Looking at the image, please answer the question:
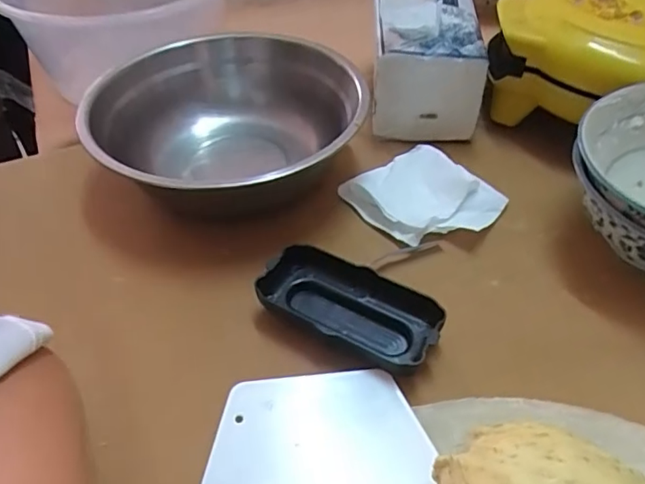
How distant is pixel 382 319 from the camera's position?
0.344 m

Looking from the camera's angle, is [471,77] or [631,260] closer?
[631,260]

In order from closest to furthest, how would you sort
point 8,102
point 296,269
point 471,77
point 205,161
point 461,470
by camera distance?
point 461,470, point 296,269, point 471,77, point 205,161, point 8,102

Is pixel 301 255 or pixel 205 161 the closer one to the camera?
pixel 301 255

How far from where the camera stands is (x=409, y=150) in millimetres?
453

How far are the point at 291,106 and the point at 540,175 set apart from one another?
0.703ft

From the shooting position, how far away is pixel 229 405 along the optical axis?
0.939 ft

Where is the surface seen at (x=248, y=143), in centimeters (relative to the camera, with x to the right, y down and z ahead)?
(-6.6, -8.9, 48.9)

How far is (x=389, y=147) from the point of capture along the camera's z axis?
47.7 cm

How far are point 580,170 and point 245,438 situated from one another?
0.264m

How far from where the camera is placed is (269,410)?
29.2 centimetres

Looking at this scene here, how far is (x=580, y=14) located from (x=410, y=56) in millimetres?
136

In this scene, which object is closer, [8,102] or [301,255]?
[301,255]

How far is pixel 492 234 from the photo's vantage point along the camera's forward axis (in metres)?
0.394

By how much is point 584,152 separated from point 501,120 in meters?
0.147

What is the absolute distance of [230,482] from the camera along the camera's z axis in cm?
27.3

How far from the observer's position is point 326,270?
35.0cm

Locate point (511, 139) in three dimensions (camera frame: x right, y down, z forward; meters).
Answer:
(0.170, -0.092, 0.488)

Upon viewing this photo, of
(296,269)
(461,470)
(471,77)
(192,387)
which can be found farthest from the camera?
(471,77)

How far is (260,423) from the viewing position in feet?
0.946

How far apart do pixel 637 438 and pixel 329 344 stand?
169 millimetres

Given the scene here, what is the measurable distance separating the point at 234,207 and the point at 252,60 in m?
0.165

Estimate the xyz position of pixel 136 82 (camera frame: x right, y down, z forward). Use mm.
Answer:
(-156, -134, 455)
